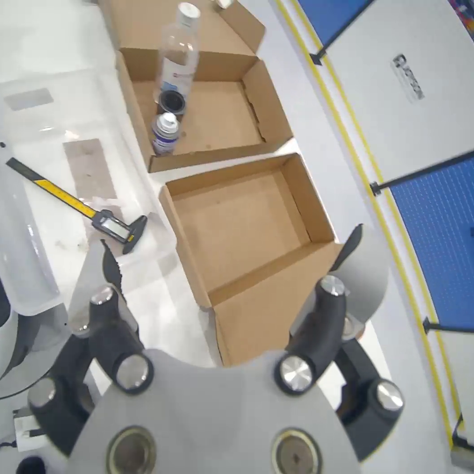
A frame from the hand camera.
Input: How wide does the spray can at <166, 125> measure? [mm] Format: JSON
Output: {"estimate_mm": 38}
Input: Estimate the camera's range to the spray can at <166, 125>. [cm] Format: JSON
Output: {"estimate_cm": 31.9}
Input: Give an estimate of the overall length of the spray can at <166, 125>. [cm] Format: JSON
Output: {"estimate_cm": 6.3}
